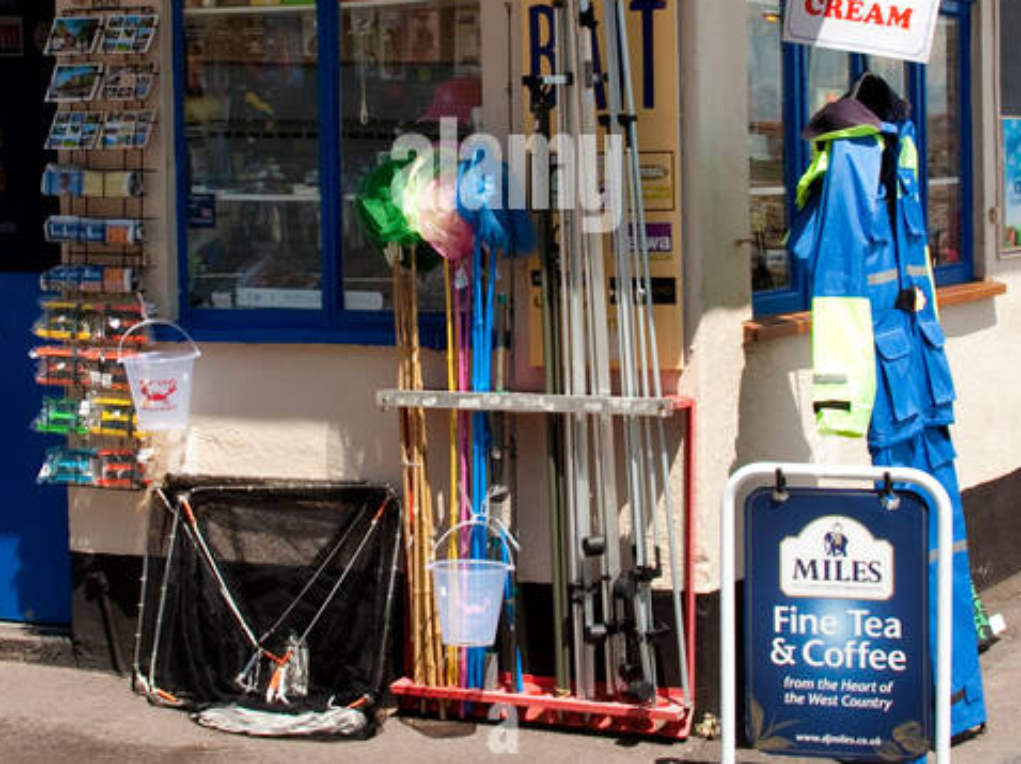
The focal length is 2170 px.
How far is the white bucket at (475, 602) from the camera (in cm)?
726.6
